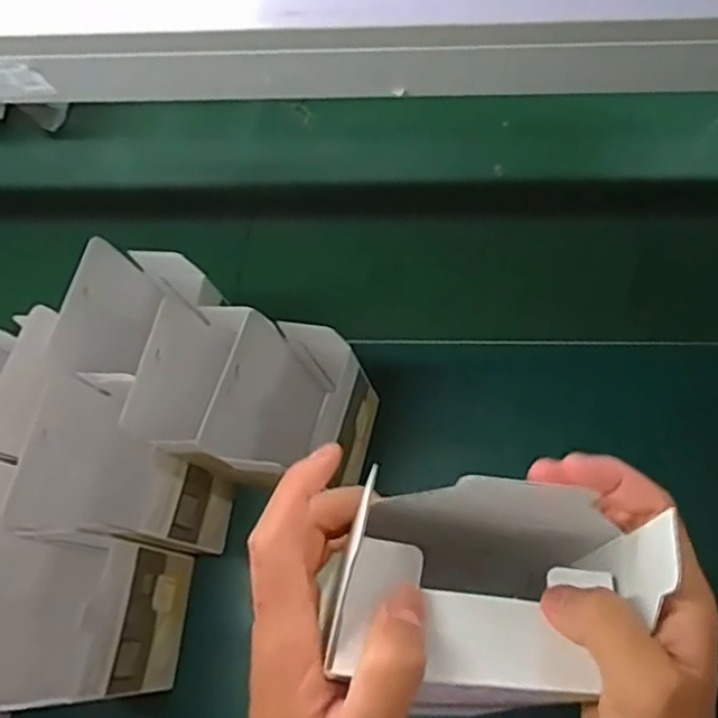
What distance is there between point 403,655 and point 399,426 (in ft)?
1.720

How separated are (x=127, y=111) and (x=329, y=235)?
1.189 ft

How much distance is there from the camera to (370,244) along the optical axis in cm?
91.4

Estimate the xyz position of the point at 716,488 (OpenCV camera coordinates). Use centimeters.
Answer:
(36.9, 13.3, 66.8)

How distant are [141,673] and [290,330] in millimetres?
321

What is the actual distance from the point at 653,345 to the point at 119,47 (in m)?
0.577

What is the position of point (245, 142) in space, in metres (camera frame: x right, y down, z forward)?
(-0.144, -0.300, 0.965)

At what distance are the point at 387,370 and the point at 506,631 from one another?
496 mm

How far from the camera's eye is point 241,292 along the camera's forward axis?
878mm

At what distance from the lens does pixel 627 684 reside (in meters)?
0.250

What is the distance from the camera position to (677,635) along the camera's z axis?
26.4 cm

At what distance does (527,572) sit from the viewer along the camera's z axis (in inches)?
12.97

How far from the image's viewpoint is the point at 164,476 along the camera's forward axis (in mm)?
638

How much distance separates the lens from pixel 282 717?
0.913 feet

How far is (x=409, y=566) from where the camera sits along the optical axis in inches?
11.29

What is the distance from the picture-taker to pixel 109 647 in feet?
2.035

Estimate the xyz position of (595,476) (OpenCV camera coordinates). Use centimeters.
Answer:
(10.4, 5.0, 28.8)
